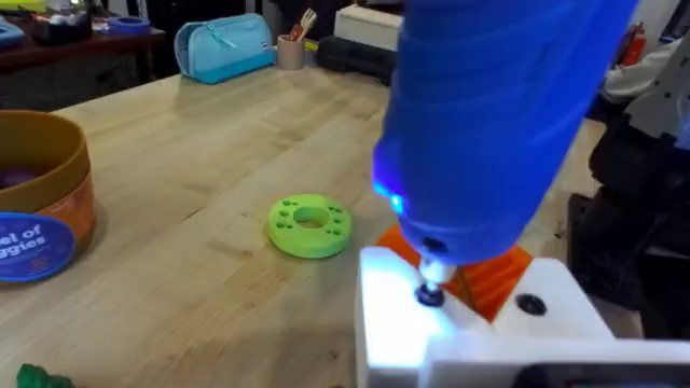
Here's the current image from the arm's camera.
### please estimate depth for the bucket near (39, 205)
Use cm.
29.8 centimetres

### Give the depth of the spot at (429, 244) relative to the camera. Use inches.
5.2 inches

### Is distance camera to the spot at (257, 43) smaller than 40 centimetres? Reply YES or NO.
NO

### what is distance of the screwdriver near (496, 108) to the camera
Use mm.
94 millimetres

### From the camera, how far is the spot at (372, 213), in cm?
47.3 centimetres

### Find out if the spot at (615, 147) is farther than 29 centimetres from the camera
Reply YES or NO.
YES

